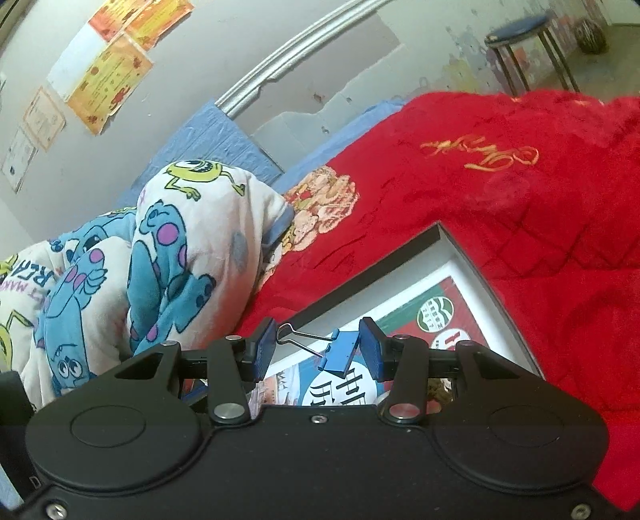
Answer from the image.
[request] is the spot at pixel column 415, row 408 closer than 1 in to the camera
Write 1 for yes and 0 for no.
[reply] 0
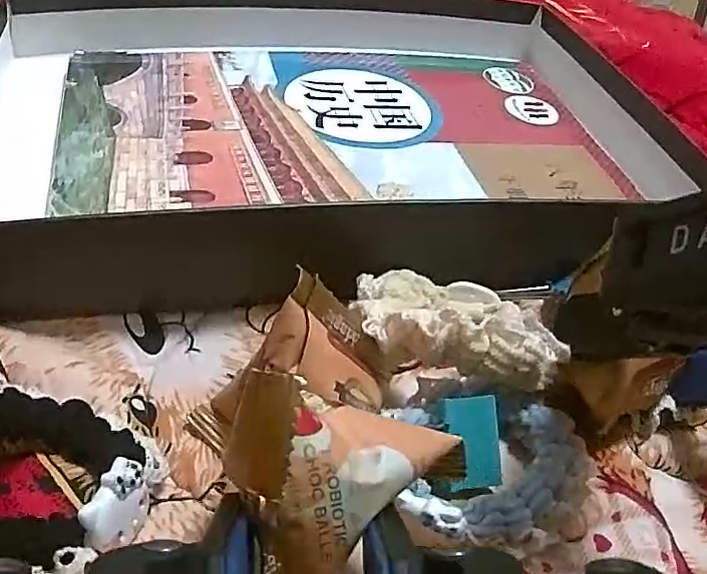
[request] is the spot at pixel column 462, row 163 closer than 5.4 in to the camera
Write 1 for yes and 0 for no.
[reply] 0
